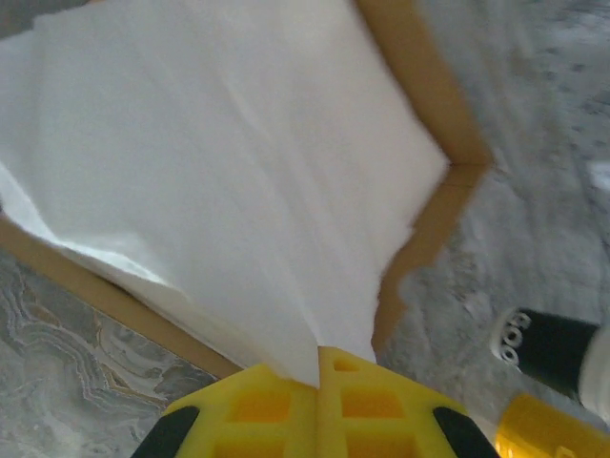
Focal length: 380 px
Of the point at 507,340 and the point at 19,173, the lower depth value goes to the point at 19,173.
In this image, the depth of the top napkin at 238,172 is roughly 8 in.
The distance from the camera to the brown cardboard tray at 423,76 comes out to 9 in.
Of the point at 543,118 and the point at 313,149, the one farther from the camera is the point at 543,118.
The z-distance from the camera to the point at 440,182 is 11 in.
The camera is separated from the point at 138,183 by 7 in.
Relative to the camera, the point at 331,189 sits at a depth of 9 in.
